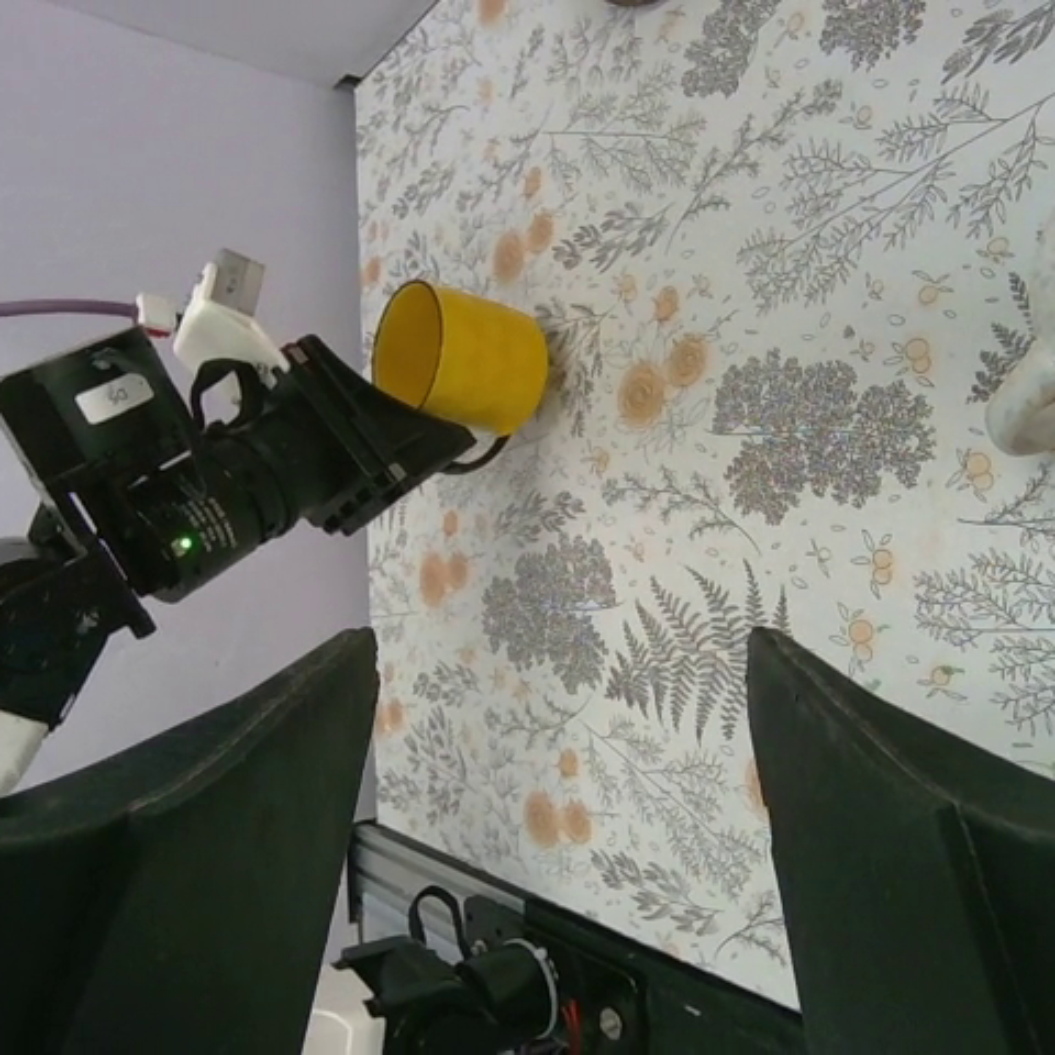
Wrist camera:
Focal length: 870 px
- How is the yellow mug positioned relative to the camera? Give its x, y, z in centimeters, where the axes are x right, y down, z forward.
= [-6.2, -10.6, 51.0]
